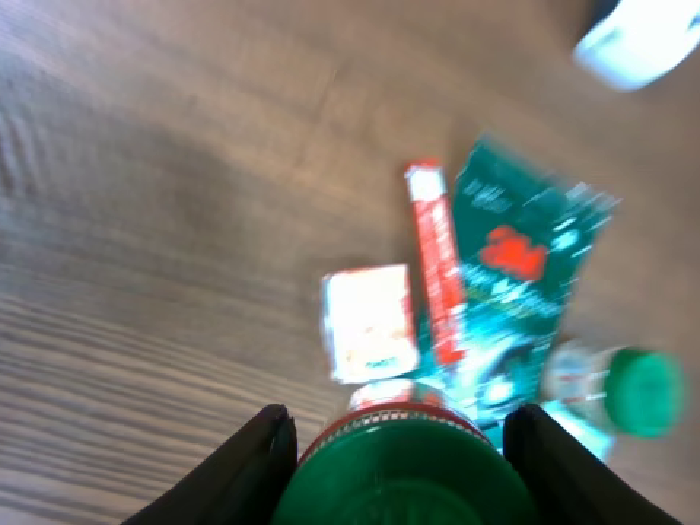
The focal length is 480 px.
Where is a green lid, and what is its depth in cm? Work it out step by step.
Location: (645, 378)
Edges: (633, 433), (654, 352)
Size in pixels = sqrt((654 - 633)**2 + (433 - 352)**2) = 84 px
True size ~ 6.2 cm
Depth = focal length * true size / size in pixels = 480 * 6.2 / 84 = 35.4 cm
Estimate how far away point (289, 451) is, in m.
0.078
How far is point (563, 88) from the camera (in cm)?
43.9
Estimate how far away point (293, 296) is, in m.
0.324
